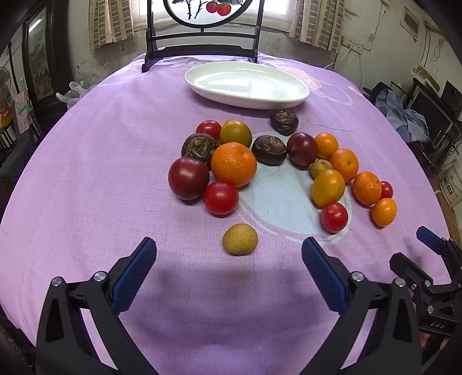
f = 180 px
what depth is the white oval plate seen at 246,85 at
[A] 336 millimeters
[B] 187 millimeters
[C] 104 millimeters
A
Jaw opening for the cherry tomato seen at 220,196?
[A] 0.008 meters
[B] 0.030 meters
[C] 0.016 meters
B
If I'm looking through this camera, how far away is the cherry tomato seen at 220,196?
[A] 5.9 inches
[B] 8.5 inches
A
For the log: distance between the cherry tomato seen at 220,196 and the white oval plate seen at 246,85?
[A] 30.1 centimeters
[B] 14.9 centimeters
A
